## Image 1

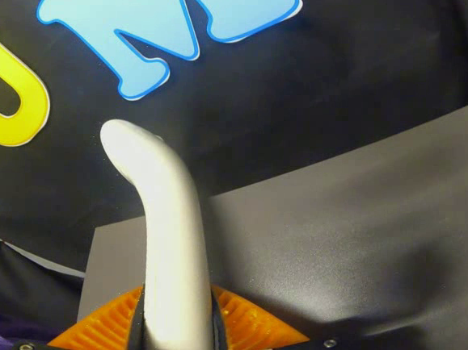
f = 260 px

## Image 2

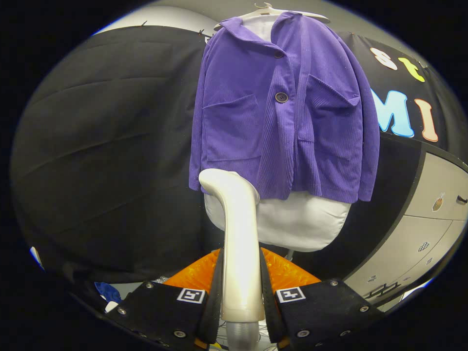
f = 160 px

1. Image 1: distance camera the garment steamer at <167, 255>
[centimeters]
12.2 cm
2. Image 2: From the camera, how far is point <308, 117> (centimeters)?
21.7 cm
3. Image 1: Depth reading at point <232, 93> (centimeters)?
42.4 cm
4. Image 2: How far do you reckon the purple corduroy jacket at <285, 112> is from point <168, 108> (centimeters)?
76.3 cm
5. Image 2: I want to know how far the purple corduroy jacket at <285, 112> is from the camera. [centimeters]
22.7 cm
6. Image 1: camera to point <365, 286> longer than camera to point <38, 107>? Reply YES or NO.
NO
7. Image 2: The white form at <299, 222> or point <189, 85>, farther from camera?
point <189, 85>
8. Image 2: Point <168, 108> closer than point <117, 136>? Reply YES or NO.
NO
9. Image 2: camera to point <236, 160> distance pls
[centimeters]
30.5 cm
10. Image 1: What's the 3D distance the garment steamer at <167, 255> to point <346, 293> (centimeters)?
10.6 cm
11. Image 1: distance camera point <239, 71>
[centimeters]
39.4 cm
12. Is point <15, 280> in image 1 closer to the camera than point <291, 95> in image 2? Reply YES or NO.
NO
